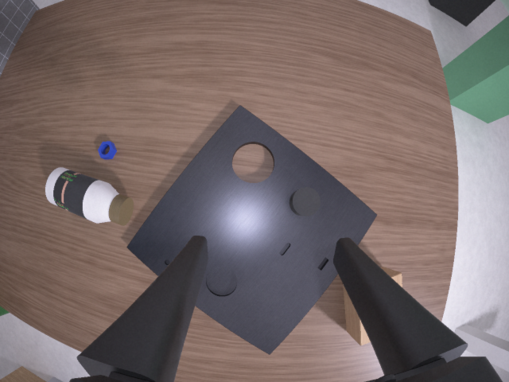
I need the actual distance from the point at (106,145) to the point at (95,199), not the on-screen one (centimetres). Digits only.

7.7

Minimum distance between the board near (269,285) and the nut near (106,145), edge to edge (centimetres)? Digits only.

8.3

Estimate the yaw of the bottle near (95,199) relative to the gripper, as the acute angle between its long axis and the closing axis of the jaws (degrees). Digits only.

13

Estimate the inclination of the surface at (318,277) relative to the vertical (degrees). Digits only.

90

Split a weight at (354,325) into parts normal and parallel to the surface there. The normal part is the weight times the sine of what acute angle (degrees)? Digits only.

0

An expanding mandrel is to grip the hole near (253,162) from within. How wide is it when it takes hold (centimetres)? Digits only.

4.4

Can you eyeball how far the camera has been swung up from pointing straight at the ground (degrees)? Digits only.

7

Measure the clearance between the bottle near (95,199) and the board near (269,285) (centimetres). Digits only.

1.4

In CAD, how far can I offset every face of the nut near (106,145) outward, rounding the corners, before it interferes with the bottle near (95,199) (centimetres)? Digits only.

2.6

